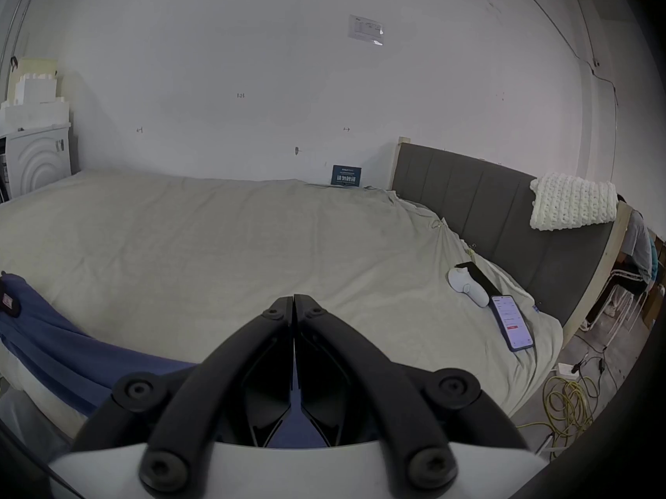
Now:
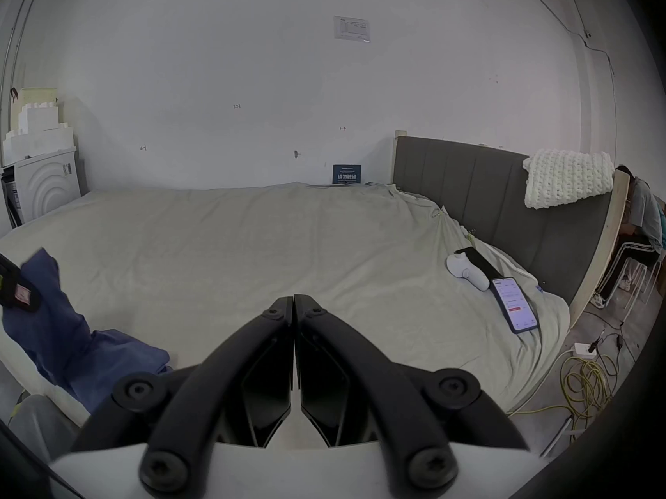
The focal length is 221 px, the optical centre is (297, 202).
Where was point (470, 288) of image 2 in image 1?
[470, 304]
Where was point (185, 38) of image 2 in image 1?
[195, 21]
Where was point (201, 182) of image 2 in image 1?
[197, 170]
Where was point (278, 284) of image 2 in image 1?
[277, 288]
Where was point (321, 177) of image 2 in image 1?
[320, 176]
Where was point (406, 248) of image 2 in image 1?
[408, 258]
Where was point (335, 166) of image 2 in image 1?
[335, 167]
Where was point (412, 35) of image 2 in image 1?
[425, 43]
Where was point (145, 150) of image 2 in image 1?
[141, 133]
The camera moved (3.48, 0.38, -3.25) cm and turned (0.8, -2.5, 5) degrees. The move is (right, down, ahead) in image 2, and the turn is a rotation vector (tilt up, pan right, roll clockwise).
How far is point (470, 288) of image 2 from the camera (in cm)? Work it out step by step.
Match in image 1: (470, 304)
Lens distortion: too large to triangulate
Depth ≈ 38.6 cm
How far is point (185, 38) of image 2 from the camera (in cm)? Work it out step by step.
Match in image 1: (195, 21)
Lens distortion: too large to triangulate
Depth ≈ 98.1 cm
